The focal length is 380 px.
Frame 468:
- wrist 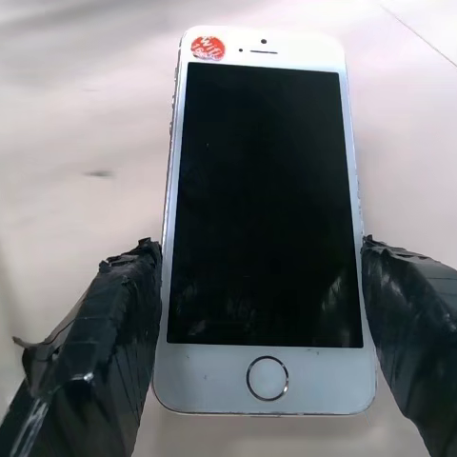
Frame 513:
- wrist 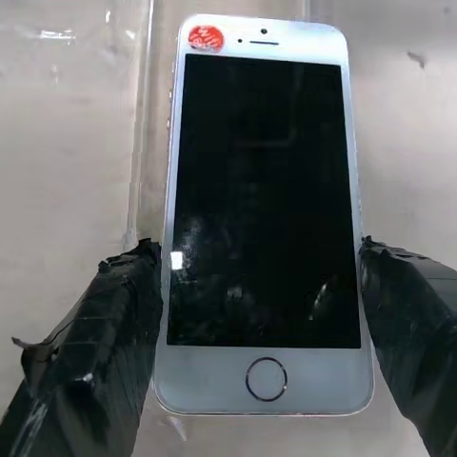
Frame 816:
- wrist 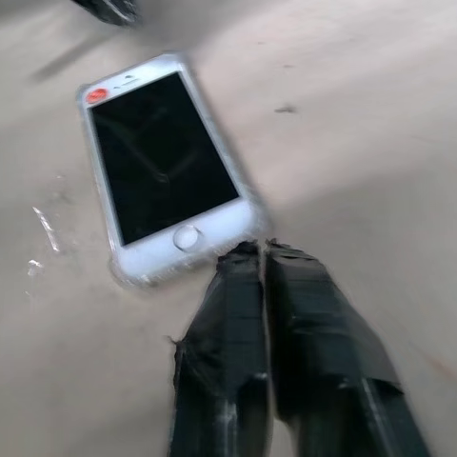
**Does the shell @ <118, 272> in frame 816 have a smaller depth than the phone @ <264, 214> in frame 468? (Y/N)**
N.

